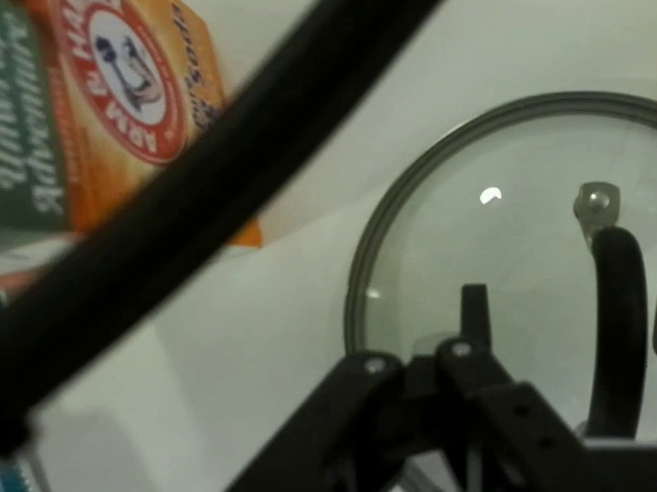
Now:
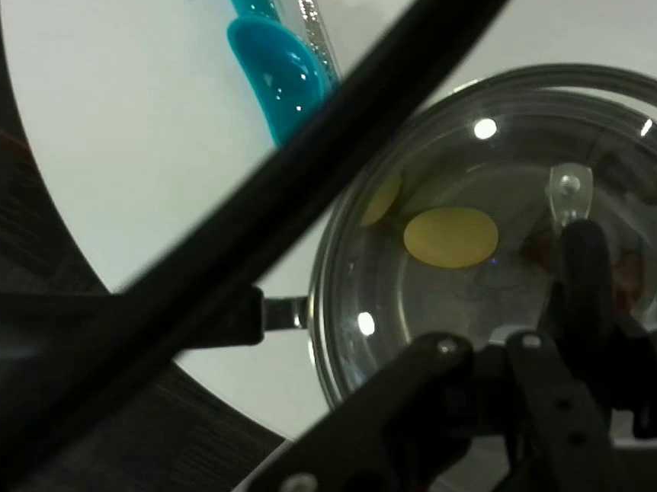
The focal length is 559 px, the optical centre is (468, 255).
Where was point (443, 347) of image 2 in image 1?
on the gripper
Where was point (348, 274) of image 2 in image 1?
moved
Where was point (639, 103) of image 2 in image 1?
moved
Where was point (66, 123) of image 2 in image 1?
out of view
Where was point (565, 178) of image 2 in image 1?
moved
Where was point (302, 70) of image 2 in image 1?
out of view
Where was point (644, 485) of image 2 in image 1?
on the gripper
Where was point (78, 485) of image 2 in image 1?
out of view
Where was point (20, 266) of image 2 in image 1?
out of view
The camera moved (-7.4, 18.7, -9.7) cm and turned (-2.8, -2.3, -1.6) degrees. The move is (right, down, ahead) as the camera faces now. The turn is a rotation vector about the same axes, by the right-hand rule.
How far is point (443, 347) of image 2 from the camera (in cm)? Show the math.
Same point in image 1: it moves with the camera, so can't triangulate
Depth ≈ 12.1 cm
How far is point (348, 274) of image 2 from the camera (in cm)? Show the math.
Same point in image 1: it moved, so can't triangulate
Depth ≈ 20.6 cm
